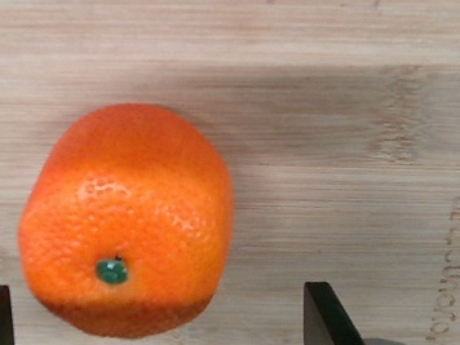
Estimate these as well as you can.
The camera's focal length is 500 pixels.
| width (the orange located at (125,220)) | 60 millimetres |
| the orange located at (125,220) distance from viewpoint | 133 millimetres |
